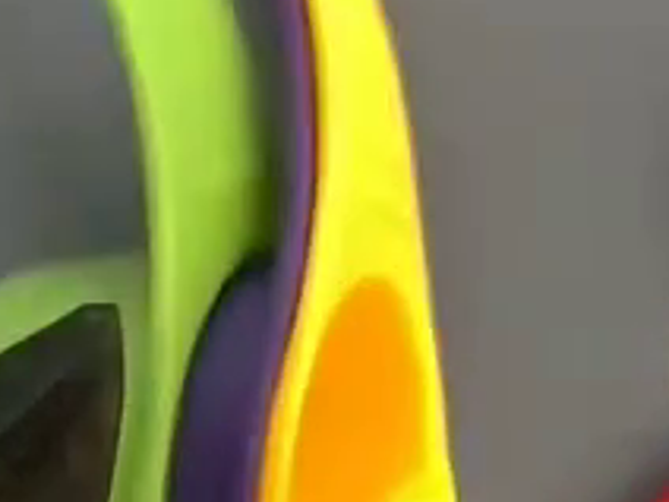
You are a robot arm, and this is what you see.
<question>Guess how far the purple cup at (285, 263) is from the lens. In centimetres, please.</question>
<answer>13.3</answer>
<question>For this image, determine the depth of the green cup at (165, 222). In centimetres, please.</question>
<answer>12.8</answer>
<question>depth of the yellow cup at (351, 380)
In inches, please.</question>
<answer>5.7</answer>
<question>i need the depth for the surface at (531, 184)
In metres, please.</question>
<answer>0.187</answer>
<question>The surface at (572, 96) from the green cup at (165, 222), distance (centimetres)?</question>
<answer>8.8</answer>
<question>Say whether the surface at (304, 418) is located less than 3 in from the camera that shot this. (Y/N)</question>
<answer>N.</answer>
